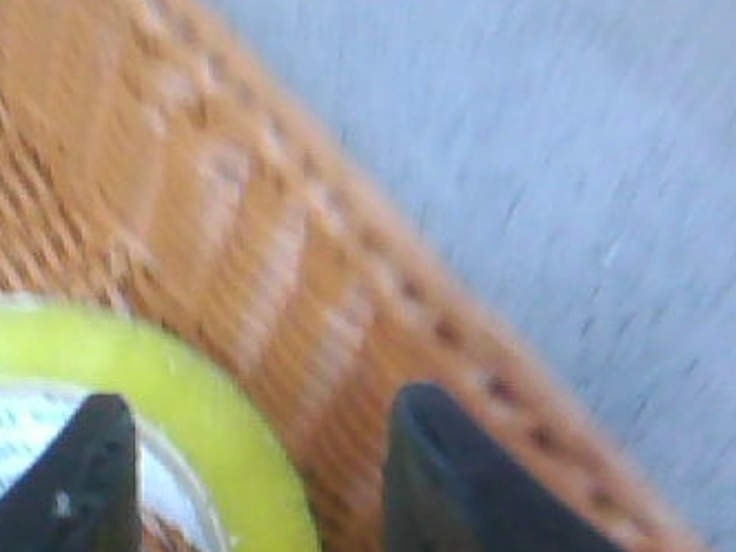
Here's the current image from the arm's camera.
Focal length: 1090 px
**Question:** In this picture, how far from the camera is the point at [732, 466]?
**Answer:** Looks like 254 millimeters.

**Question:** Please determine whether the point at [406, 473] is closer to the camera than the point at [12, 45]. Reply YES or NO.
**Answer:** YES

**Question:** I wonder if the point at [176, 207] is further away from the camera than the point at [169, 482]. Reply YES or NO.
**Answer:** YES

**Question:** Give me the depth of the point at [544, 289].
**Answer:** 274 millimeters or so.

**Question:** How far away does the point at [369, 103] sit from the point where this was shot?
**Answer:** 300 millimeters, roughly.

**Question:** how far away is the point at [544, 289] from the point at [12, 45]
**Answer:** Straight line: 147 millimeters.

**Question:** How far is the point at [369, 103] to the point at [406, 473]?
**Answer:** Best guess: 208 millimeters.

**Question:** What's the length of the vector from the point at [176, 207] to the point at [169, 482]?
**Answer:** The distance is about 74 millimeters.

